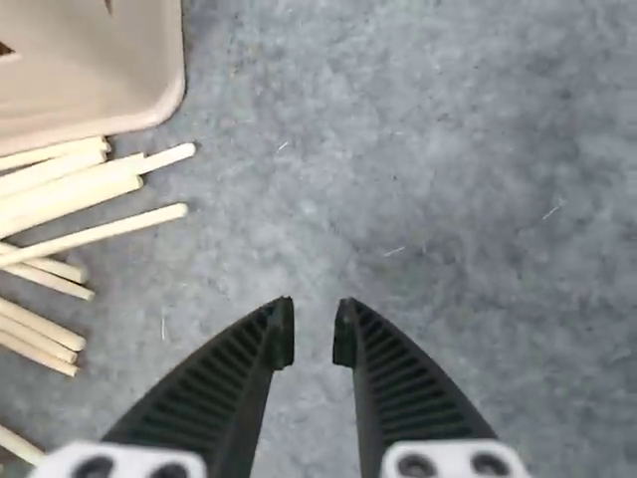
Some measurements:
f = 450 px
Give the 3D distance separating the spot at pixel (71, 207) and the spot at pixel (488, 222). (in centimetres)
17.4 centimetres
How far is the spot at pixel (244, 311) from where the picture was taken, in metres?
0.176 metres
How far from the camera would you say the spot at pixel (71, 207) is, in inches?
7.7 inches
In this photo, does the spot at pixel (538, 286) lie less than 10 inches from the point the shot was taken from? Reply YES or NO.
YES
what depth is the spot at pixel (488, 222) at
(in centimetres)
16.4 centimetres
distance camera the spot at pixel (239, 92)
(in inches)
7.8 inches
